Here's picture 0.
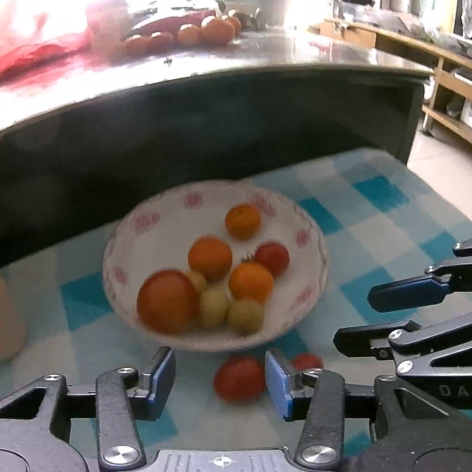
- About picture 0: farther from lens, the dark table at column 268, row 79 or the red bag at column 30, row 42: The red bag
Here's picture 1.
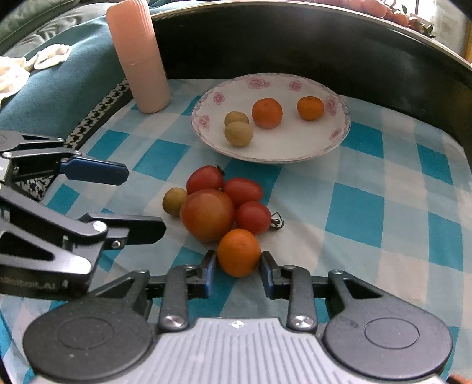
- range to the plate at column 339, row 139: 18.8 centimetres
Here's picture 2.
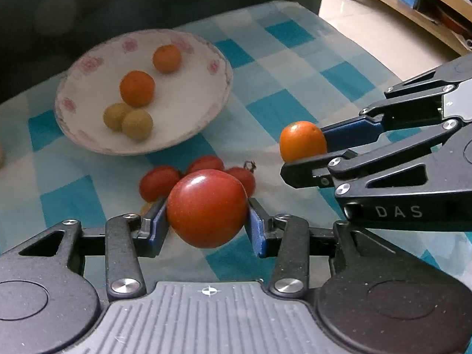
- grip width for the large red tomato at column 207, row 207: 4.0 centimetres
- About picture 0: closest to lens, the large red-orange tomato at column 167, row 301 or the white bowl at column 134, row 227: The large red-orange tomato
